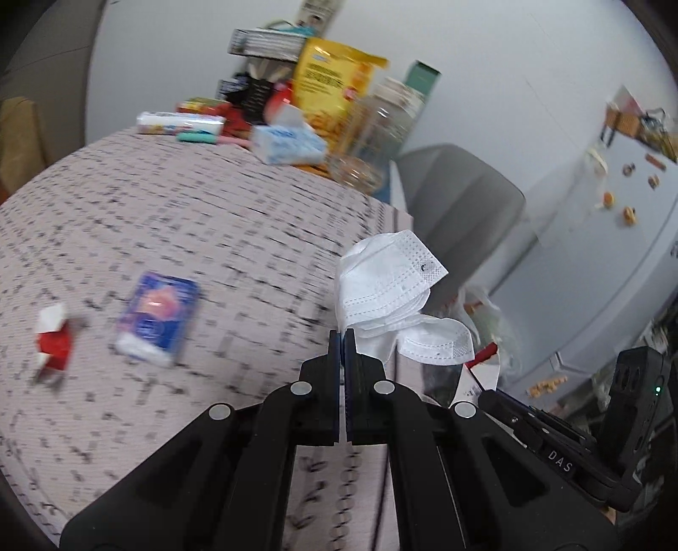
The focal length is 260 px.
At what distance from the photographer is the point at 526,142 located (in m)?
0.70

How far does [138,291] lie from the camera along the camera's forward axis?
165 mm

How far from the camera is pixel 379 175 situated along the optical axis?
1.612ft

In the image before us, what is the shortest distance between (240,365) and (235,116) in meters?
0.73

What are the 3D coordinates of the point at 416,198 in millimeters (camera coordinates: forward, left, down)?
(811, -257, -240)

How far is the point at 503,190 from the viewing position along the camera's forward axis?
1.932ft

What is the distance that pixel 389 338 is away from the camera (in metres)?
0.14

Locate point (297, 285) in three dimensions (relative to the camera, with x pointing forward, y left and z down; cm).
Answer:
(26.1, 4.2, 1.4)

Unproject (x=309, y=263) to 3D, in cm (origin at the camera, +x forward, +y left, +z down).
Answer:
(29.1, 3.3, -0.9)

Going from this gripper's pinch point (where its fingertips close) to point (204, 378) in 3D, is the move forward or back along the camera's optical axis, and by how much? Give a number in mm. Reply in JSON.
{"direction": "forward", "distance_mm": 30}

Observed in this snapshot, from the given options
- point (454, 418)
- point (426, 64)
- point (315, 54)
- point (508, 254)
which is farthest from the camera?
point (508, 254)

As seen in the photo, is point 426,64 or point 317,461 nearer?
point 317,461

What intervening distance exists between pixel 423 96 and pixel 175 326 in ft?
2.80

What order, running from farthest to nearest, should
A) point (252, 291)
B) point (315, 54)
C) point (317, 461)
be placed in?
point (315, 54), point (252, 291), point (317, 461)

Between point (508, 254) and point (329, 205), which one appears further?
point (508, 254)

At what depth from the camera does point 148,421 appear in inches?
4.68

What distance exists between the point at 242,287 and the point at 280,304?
0.04m

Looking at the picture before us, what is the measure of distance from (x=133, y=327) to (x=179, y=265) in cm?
9.0

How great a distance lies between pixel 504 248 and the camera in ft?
3.27

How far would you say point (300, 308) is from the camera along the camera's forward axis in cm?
24.2

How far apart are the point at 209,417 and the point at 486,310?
1.07 meters

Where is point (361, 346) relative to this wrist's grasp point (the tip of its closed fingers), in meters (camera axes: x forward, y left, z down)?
(0.013, -0.013, 0.007)

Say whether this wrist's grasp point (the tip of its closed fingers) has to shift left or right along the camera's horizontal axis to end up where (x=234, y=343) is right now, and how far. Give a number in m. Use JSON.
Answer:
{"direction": "left", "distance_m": 0.084}

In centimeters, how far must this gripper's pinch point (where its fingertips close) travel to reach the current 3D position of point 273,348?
9.4

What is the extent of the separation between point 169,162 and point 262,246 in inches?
9.97

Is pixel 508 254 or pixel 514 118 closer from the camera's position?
pixel 514 118

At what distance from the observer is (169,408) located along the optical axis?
0.13m
